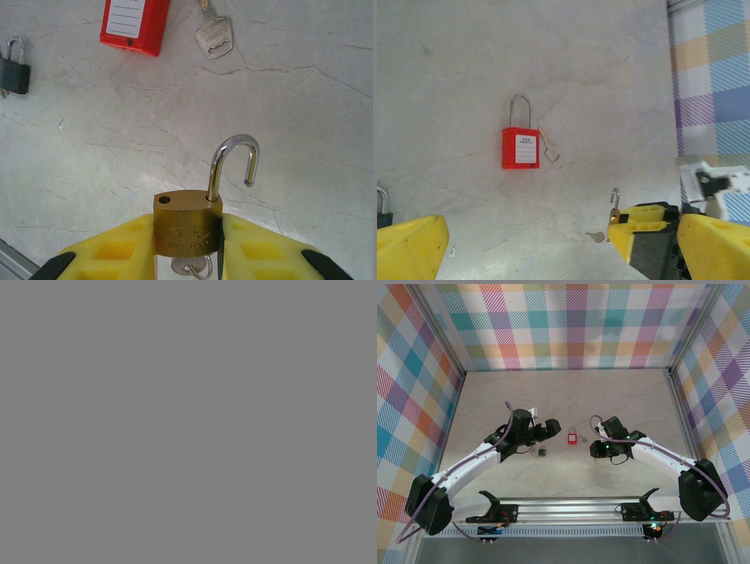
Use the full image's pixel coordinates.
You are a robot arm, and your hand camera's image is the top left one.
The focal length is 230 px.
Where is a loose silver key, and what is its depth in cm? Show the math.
Position in the image: (213, 36)
Edge pixels: (197, 29), (232, 29)
Size in the image = 232 - 197 = 35 px
Actual size ≈ 2.2 cm
Distance from the camera = focal length * actual size / size in the image = 230 * 2.2 / 35 = 14.5 cm
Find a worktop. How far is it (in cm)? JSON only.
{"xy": [303, 116], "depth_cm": 12.9}
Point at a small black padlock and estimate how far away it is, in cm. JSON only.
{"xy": [14, 73], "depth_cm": 21.2}
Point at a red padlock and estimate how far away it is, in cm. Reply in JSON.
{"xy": [135, 23], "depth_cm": 14.4}
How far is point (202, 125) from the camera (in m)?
0.154
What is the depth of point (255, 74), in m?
0.137
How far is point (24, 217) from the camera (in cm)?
24.9
